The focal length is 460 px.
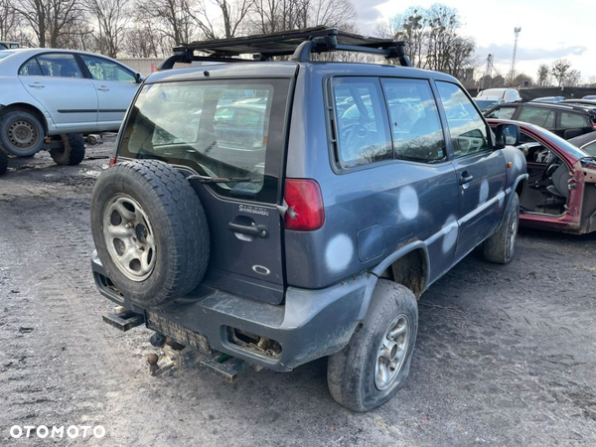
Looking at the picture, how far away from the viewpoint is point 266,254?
7.41 feet

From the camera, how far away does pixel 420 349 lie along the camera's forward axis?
11.0ft

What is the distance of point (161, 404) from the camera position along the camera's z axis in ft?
8.91

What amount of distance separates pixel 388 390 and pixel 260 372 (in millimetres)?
854

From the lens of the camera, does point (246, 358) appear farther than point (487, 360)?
No

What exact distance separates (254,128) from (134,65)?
91.6 ft

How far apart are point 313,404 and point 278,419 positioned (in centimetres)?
24

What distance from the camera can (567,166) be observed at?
539 cm

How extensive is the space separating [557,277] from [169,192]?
415cm

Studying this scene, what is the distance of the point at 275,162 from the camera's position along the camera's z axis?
2217mm

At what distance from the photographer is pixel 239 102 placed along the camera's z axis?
8.12 feet

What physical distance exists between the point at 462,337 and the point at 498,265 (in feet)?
5.87

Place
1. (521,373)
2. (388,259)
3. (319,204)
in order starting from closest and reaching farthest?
(319,204) → (388,259) → (521,373)

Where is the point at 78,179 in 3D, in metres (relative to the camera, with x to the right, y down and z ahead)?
(-4.11, -0.83, 8.66)

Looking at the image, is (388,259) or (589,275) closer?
(388,259)

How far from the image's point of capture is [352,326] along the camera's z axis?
2373mm

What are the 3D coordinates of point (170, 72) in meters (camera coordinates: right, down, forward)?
(-0.81, -0.96, 2.92)

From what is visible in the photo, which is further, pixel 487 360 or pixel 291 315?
pixel 487 360

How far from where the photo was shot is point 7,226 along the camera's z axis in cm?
580

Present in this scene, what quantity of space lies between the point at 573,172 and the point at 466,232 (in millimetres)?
2605

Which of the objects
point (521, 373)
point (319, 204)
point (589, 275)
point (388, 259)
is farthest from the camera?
point (589, 275)

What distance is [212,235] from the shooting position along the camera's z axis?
243cm

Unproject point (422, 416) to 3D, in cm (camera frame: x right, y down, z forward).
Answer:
(72, 111, 265)
